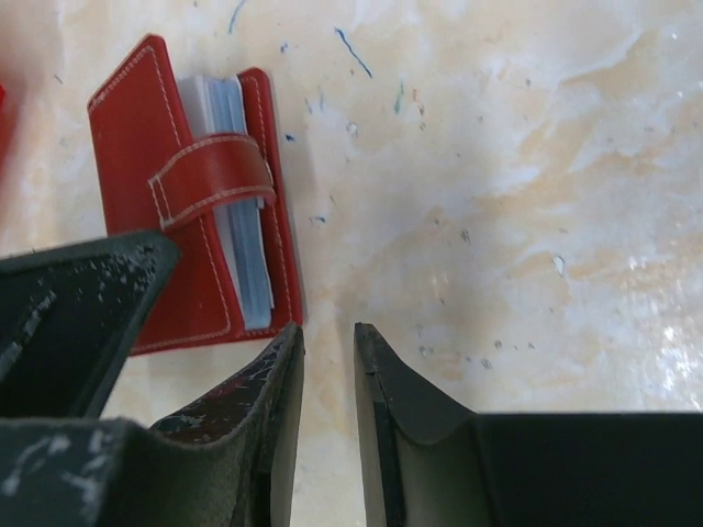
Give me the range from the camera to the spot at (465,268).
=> About 0.160 m.
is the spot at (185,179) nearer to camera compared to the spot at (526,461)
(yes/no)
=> No.
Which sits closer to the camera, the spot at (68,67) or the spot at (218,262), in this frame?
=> The spot at (218,262).
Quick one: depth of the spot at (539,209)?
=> About 0.153 m.
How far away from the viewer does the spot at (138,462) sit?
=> About 0.038 m.
